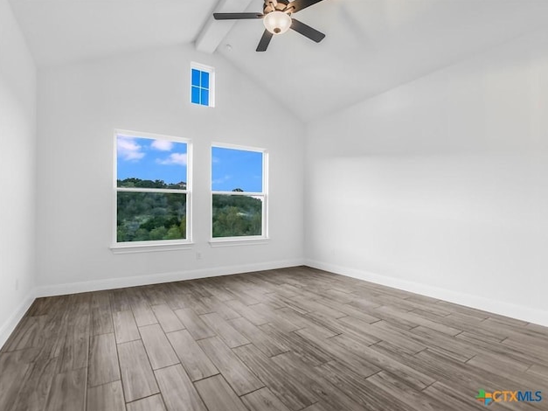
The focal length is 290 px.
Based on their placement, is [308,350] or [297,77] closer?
[308,350]

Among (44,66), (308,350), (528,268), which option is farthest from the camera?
(44,66)

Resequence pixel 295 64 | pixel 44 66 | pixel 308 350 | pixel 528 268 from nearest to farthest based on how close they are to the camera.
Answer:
pixel 308 350
pixel 528 268
pixel 44 66
pixel 295 64

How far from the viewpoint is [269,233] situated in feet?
18.0

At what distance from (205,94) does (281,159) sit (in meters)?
1.78

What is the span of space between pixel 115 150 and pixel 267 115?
8.67 ft

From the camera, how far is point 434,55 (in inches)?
140

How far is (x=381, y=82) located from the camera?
425 centimetres

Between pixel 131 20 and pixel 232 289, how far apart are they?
3.57m

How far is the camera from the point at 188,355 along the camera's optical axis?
2.26 metres

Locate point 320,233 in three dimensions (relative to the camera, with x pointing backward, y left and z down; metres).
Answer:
(-5.52, -0.88, 0.52)

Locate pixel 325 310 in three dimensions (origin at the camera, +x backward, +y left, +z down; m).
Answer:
(-3.27, -0.58, 1.18)

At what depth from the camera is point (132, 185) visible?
435cm

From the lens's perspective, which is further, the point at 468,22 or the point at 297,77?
the point at 297,77

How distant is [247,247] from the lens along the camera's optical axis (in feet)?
17.1

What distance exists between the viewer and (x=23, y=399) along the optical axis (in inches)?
68.1

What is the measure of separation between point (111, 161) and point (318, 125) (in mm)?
3586

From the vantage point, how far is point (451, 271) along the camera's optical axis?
11.9 feet

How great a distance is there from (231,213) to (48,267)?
2638mm

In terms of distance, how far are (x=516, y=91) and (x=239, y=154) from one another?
390 cm

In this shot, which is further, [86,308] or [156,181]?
[156,181]

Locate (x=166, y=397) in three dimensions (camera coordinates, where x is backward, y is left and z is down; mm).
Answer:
(-1749, 643, 1149)

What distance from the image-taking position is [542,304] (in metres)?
2.92
